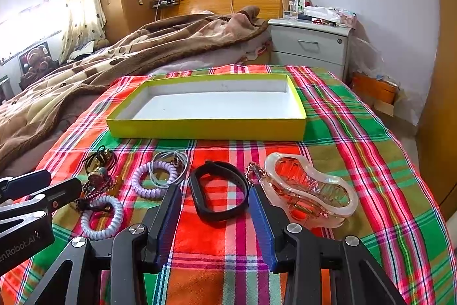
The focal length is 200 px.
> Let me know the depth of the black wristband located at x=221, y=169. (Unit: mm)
201
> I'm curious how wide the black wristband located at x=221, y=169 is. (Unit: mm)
52
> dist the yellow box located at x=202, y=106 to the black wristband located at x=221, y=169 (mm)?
157
